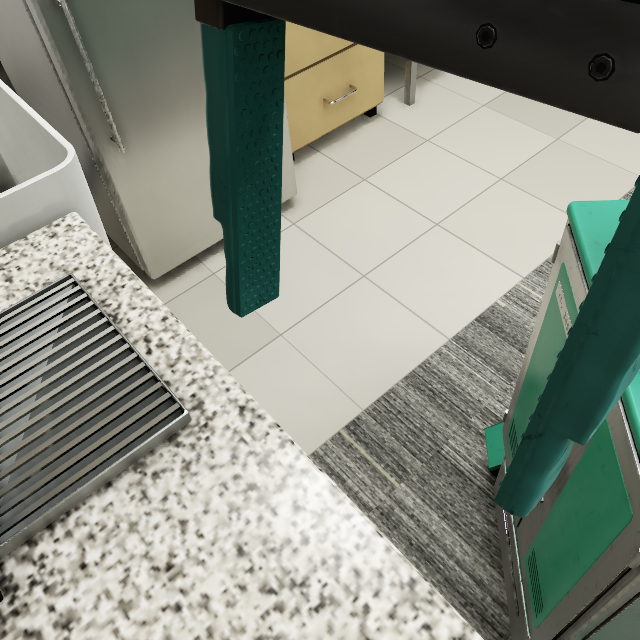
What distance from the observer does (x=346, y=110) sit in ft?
6.732

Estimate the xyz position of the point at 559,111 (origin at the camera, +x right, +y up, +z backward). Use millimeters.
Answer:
(884, 769, -2143)

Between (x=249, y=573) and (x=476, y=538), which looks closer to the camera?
(x=249, y=573)

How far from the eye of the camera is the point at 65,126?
1.448 meters

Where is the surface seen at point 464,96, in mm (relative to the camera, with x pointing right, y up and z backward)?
(561, 868, -2256)

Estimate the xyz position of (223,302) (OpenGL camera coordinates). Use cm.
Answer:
(-27.7, 5.0, -166.5)

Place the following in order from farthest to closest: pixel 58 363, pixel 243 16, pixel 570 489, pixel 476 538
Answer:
pixel 476 538 > pixel 570 489 > pixel 58 363 > pixel 243 16

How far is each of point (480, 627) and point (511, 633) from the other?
94 millimetres

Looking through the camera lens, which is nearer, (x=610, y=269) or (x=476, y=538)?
(x=610, y=269)

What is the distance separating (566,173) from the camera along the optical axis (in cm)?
191.4

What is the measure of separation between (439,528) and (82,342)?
36.39 inches

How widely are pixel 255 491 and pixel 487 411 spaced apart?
1050 mm

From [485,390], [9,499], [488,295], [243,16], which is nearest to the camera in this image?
[243,16]

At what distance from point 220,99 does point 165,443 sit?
1.073 feet

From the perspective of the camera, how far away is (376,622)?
0.370 m

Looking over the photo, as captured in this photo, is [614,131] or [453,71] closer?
[453,71]

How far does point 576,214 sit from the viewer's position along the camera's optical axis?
0.661 meters

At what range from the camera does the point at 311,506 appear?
42.1 cm

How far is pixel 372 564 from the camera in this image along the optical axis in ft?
1.288

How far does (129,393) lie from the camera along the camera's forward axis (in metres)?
0.482

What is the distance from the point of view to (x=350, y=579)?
15.26 inches

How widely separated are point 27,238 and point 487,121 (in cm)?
188.1

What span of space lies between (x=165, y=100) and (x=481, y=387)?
102.9 centimetres
